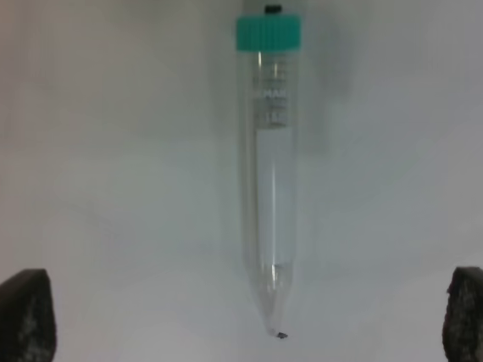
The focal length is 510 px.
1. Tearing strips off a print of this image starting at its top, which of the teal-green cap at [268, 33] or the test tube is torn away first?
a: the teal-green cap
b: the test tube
a
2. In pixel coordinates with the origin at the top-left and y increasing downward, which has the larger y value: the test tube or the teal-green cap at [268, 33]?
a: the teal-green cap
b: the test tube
b
